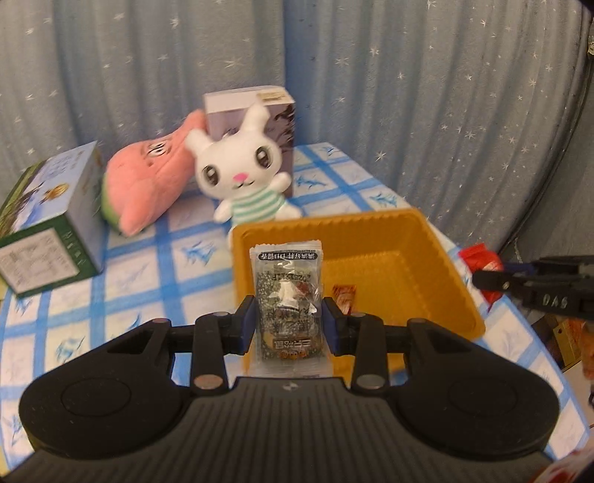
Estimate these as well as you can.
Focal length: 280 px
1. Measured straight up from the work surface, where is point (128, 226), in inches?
About 2.5 inches
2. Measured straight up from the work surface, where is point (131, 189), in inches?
About 3.6 inches
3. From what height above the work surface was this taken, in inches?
About 12.1 inches
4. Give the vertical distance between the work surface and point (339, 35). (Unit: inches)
About 11.0 inches
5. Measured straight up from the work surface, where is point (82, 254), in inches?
About 2.0 inches
